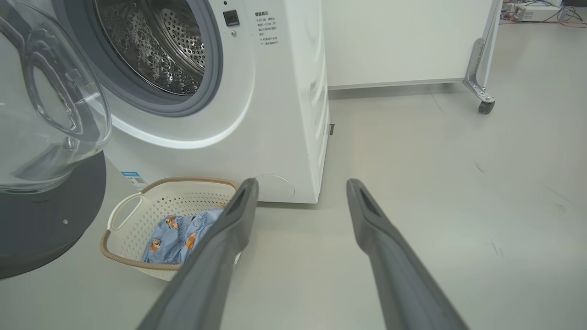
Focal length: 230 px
Determine the additional camera distance of the spot at pixel (389, 162) over the spot at pixel (237, 25). Use inches. Leave out the unit.

14.0

Determine the additional camera distance of the spot at pixel (333, 65) over the spot at pixel (368, 206). Use inches. Leave out the unit.

33.3

Determine the additional camera distance of the spot at pixel (318, 27) over the spot at pixel (107, 54). Use inches. Leave out the unit.

4.1

